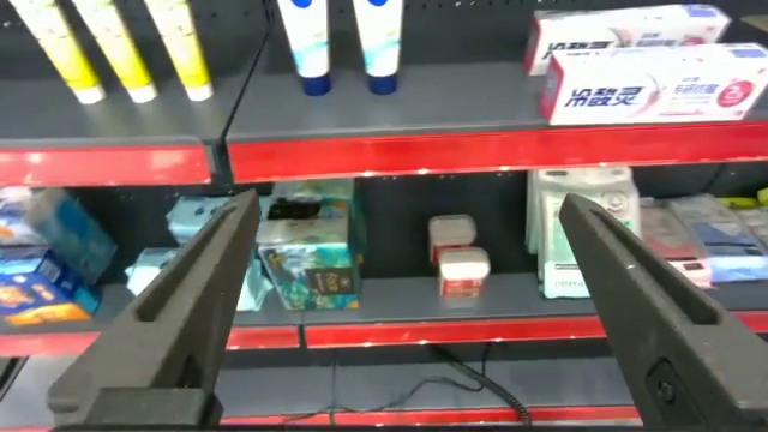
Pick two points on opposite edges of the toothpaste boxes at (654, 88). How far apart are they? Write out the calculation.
Actual span ≈ 7.1 cm
Endpoints: (653, 47), (655, 122)
Span in the image = √((655 − 653)² + (122 − 47)²) = 75 px
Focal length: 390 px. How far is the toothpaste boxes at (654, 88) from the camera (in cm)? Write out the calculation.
Distance = focal length × actual span ÷ span in the image = 390 × 7.1 ÷ 75 = 36.9 cm
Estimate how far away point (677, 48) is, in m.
0.37
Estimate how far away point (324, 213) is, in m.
0.60
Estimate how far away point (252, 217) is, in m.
0.13
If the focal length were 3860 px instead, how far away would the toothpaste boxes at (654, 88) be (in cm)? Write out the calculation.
Distance = focal length × actual span ÷ span in the image = 3860 × 7.1 ÷ 75 = 365.4 cm
